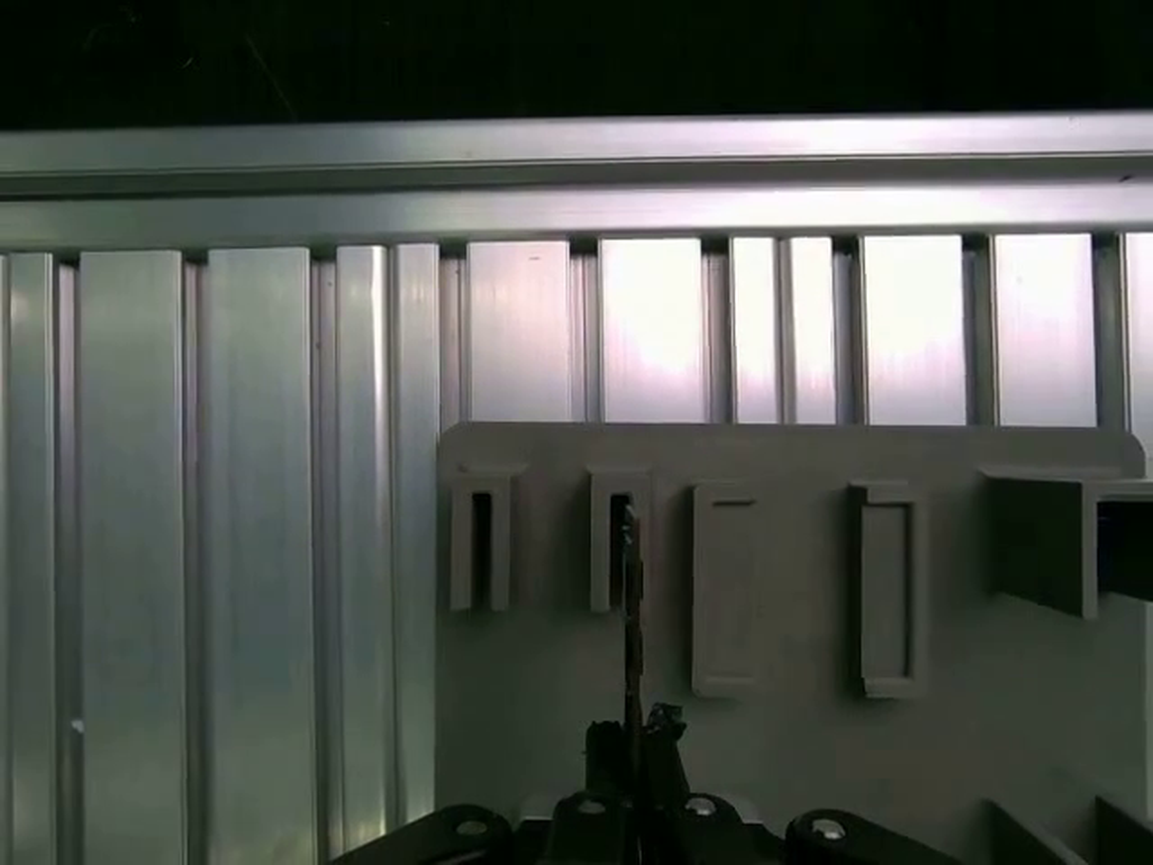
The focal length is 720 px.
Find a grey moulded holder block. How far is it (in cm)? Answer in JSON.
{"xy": [1071, 539], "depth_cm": 17.1}
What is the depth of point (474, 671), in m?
0.206
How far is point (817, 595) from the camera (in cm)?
20.5
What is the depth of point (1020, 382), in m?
0.212
